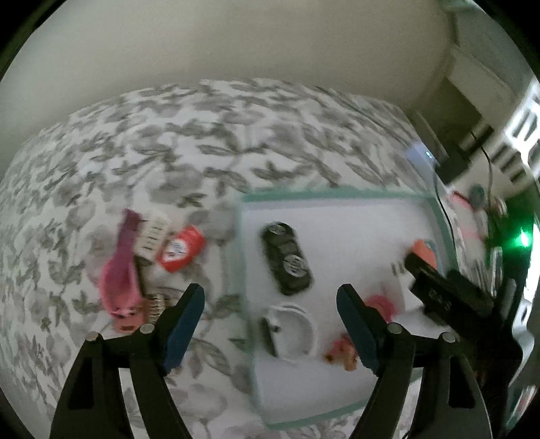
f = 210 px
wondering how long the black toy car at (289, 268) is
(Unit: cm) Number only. 7.3
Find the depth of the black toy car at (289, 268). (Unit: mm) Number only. 179
